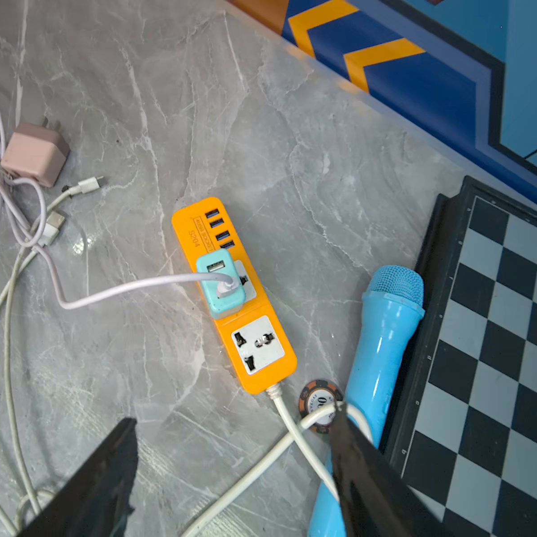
Query: Right or left — which way should the gripper go to line up with the poker chip @ column 315, row 398?
(1) left
(2) right
Result: 2
Query: Straight-line check: does the blue toy microphone @ column 384, row 343 lie within 9 cm of the fingertips?
(1) No
(2) Yes
Result: 1
Query: The chessboard @ column 521, row 334 is the target. Which way does the blue toy microphone @ column 384, row 343 have to move in the image to reach it, right or left?
(1) right
(2) left
Result: 1
